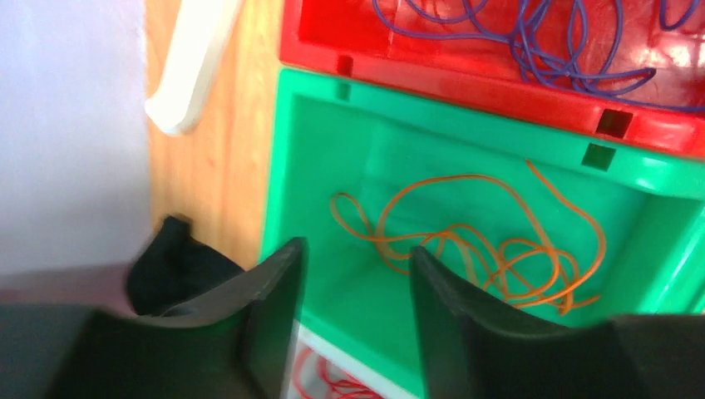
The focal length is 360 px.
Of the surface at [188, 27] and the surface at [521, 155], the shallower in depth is the surface at [521, 155].
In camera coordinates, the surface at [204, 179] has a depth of 0.325 meters.
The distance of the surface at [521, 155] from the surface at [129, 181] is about 0.374 meters.
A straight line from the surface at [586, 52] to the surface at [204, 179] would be 0.297 meters long.
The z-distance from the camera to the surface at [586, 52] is 0.155 meters.
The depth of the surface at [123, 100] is 0.325 meters.
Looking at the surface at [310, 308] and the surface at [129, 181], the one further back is the surface at [129, 181].
